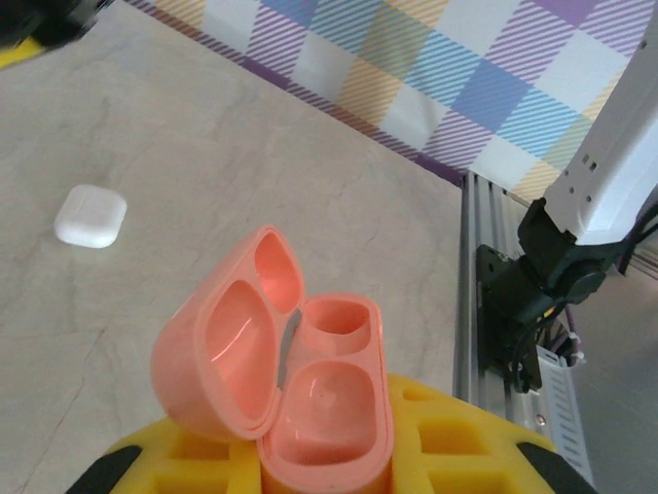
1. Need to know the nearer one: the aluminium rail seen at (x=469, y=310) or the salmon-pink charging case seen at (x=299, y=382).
the salmon-pink charging case
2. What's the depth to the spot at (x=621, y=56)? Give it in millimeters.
561 millimeters
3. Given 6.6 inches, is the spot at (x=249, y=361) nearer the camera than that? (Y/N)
Y
